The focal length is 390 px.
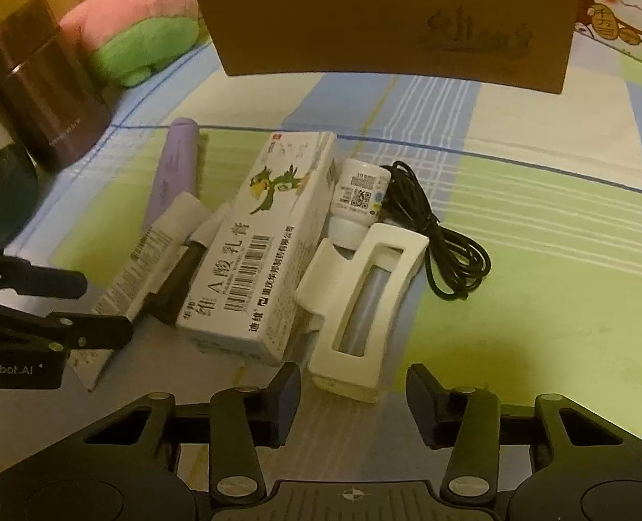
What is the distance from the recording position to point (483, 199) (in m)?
0.236

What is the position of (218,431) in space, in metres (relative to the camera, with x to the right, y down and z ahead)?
(-0.022, 0.035, 0.074)

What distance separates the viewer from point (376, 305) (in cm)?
19.1

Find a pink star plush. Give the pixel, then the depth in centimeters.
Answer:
[137, 18], 37.3 centimeters

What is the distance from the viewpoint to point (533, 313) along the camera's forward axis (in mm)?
185

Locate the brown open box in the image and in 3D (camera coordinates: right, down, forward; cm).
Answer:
[391,34], at (5.7, -19.8, 30.0)

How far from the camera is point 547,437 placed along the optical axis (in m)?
0.064

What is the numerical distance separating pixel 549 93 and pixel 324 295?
0.923 feet

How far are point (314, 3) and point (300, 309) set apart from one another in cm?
27.6

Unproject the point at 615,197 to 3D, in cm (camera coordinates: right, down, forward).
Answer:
(20.1, -4.6, 21.4)

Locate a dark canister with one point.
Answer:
[39, 82]

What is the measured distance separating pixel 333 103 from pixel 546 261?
0.221 meters

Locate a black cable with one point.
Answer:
[438,240]

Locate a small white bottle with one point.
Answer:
[359, 201]

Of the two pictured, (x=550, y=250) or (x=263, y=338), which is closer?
(x=263, y=338)

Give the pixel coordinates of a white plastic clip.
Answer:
(364, 304)

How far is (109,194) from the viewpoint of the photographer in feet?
1.066

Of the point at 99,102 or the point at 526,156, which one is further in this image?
the point at 99,102

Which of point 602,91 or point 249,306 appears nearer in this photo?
point 249,306

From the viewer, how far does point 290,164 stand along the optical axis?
200 mm

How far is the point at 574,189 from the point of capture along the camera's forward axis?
226mm

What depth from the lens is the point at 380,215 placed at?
22.7 centimetres

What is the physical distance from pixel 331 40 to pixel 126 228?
24.3 centimetres
